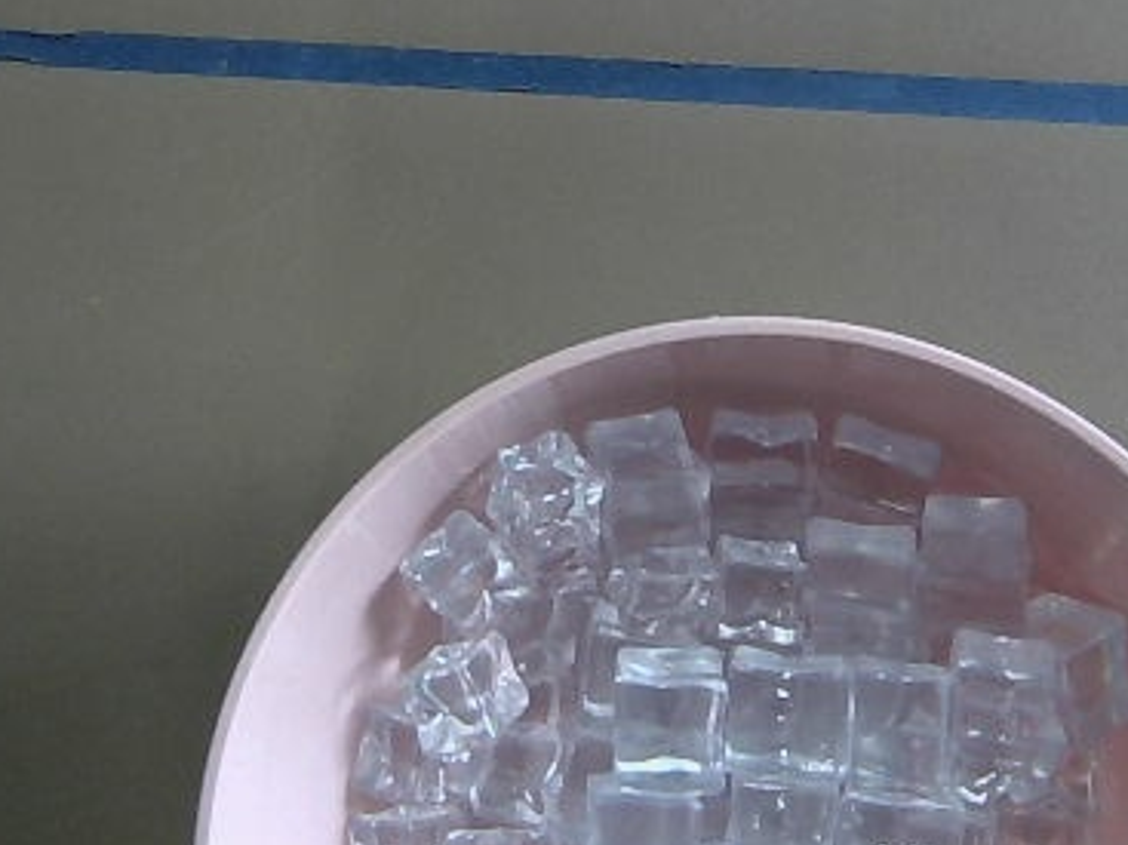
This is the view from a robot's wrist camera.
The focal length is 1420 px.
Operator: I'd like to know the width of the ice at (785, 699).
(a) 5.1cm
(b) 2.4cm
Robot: b
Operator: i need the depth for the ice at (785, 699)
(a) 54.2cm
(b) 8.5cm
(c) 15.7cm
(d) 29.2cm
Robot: d
